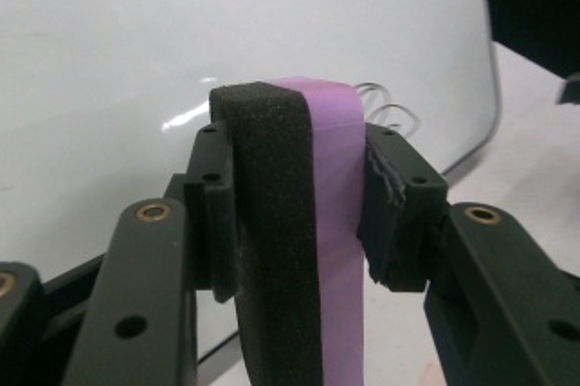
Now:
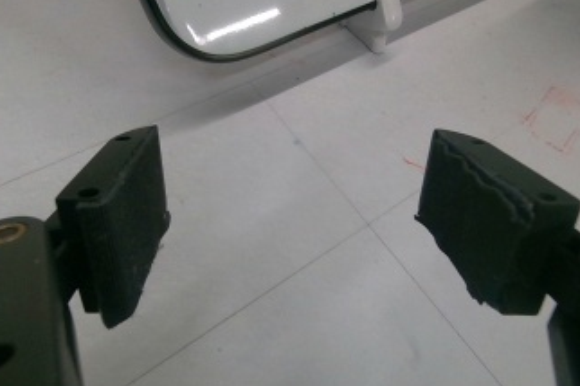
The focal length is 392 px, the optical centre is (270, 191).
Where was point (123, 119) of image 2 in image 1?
out of view
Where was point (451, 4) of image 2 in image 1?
hidden
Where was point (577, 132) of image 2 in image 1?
out of view
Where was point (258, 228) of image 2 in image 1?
out of view
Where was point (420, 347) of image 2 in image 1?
out of view
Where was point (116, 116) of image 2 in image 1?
out of view
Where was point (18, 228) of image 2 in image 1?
on the gripper
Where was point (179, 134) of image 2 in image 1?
out of view
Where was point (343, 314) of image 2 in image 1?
out of view
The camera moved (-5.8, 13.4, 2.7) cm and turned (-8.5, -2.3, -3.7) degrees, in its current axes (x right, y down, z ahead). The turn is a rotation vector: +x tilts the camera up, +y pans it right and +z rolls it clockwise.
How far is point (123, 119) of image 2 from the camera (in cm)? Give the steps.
Same point in image 1: out of view, so can't triangulate
Depth by eye ~ 17.6 cm
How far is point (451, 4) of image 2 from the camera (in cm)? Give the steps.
Same point in image 1: hidden, so can't triangulate
Depth by eye ~ 24.9 cm
